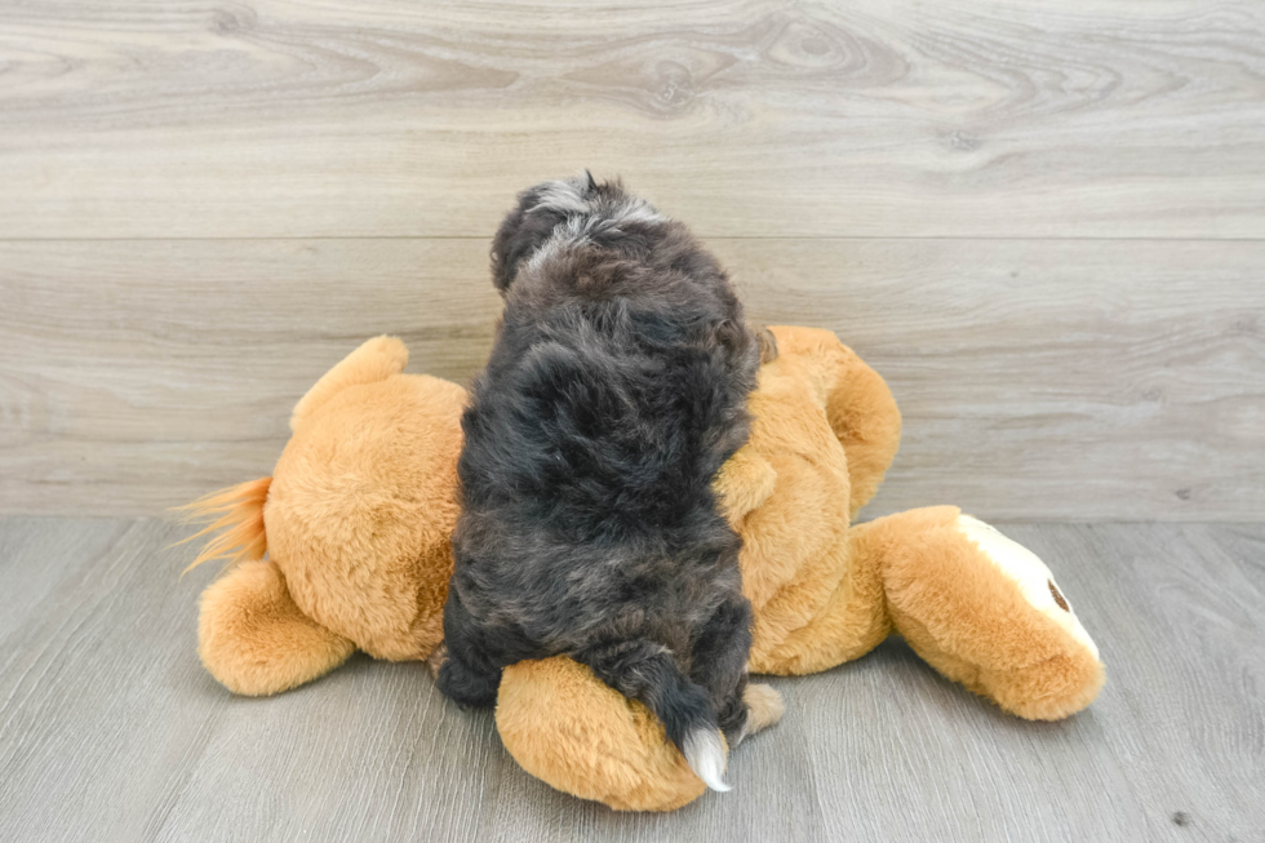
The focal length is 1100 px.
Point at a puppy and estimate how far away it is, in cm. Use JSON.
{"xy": [609, 467], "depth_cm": 51.9}
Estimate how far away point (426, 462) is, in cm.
62.9
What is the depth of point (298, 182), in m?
0.729
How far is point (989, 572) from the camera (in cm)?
61.6
